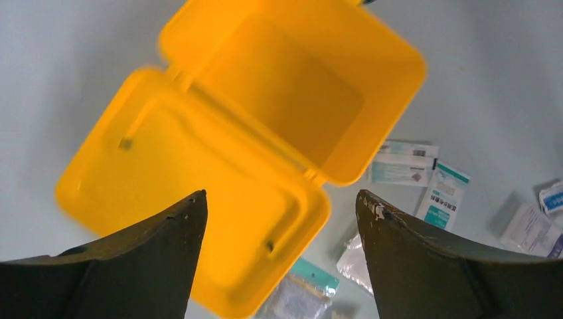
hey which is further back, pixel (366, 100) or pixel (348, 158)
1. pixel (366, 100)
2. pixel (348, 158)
1. pixel (366, 100)

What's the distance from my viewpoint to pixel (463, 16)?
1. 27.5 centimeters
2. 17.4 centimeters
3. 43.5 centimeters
3. 43.5 centimeters

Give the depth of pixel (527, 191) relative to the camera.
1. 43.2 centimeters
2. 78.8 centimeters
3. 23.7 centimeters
1. 43.2 centimeters

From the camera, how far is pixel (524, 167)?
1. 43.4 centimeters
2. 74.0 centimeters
1. 43.4 centimeters

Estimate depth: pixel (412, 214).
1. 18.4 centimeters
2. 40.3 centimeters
2. 40.3 centimeters

